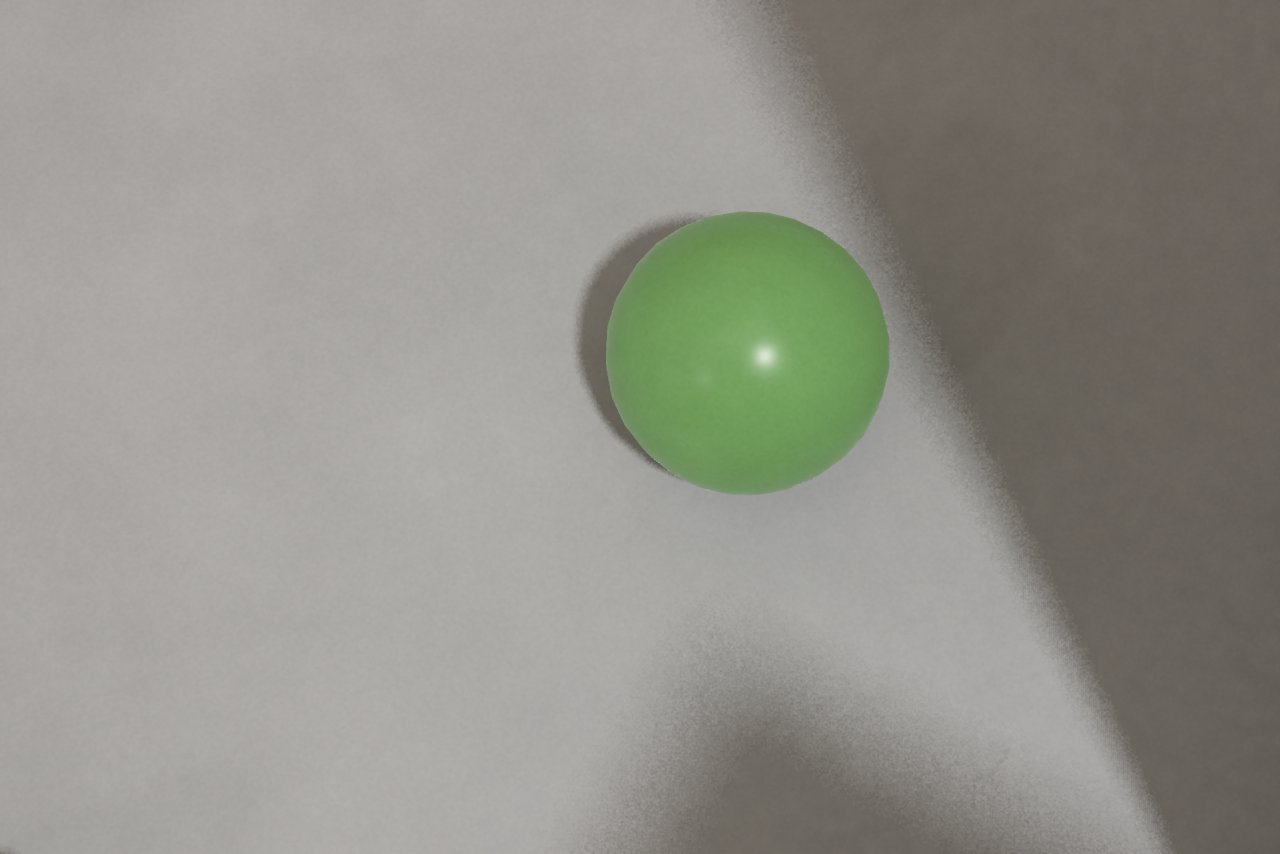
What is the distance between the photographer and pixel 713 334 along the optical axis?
0.238 meters

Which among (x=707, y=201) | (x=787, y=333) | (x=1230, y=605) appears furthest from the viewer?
(x=707, y=201)

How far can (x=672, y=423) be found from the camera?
0.801ft

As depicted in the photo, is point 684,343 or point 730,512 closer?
point 684,343

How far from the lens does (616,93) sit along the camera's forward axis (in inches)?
11.62

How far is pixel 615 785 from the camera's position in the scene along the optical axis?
256mm

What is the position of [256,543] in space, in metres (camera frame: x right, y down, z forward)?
(-0.056, 0.017, 0.268)

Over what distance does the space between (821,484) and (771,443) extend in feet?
0.104

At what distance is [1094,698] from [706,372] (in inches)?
2.98

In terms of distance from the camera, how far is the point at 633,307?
24.7 centimetres

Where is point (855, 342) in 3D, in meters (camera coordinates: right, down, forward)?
(0.029, -0.011, 0.243)

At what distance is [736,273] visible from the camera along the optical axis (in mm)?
240

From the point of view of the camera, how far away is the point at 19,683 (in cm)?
26.0

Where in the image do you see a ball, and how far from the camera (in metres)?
(747, 353), 0.238 metres

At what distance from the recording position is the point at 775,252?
0.242 meters

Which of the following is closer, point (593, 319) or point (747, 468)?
point (747, 468)

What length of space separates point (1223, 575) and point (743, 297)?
8.6 cm

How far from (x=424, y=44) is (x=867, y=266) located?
8.1cm
